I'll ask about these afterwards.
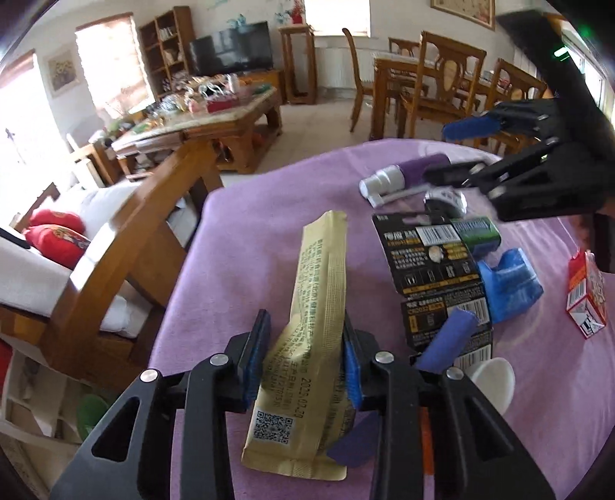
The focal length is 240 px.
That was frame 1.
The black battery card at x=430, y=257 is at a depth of 0.130 m.
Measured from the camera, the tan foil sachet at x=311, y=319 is 0.097 m away.
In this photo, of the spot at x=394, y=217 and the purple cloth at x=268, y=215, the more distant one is the purple cloth at x=268, y=215.
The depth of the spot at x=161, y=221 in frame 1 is 0.643 m.
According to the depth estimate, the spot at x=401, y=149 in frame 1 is 0.245 m from the camera.
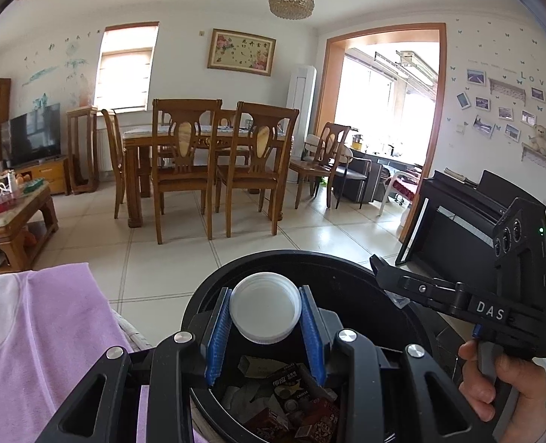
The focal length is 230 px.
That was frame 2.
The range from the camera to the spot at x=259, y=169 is 1.777 m.
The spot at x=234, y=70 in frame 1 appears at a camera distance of 2.497 m.
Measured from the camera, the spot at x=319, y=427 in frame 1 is 0.074 m away.
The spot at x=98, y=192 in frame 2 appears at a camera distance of 2.337 m.
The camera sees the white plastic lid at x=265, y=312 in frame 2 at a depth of 0.112 m.
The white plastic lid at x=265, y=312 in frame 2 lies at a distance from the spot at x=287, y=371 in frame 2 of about 0.364 m.
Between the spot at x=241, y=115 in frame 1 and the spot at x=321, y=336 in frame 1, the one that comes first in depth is the spot at x=321, y=336 in frame 1.
